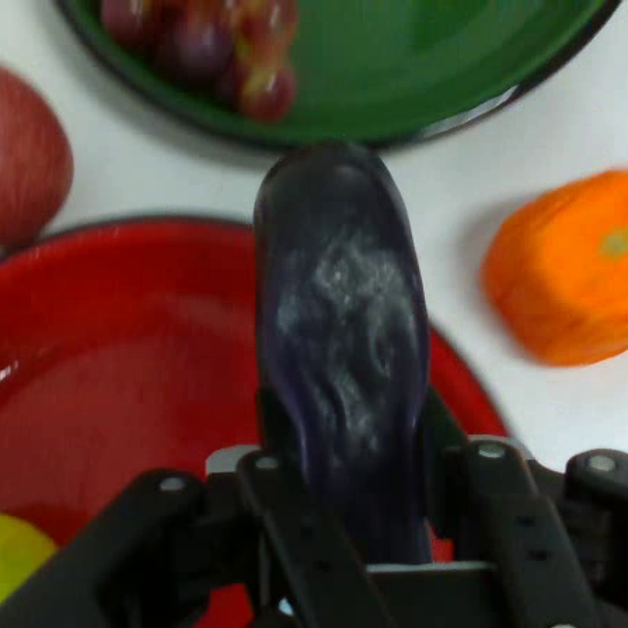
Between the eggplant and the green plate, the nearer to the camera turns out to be the eggplant.
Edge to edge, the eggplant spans 3.6 cm.
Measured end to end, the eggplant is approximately 8.1 cm.
